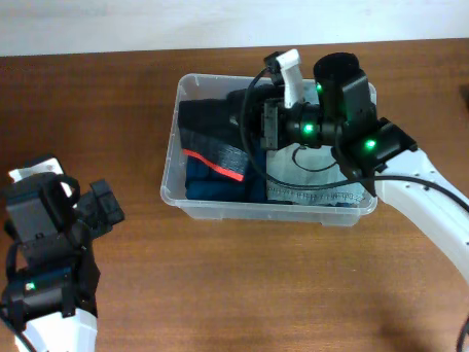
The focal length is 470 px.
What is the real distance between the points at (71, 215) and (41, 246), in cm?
4.8
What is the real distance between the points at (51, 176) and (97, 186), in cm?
13.3
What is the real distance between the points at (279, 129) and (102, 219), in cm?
27.9
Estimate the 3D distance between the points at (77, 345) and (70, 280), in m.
0.065
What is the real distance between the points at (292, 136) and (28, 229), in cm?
33.9
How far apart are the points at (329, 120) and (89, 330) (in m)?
0.375
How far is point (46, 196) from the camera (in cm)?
51.9
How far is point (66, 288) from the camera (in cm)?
47.7
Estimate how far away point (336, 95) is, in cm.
56.8
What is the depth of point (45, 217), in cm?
50.7
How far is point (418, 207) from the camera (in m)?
0.517
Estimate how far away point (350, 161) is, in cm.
57.3
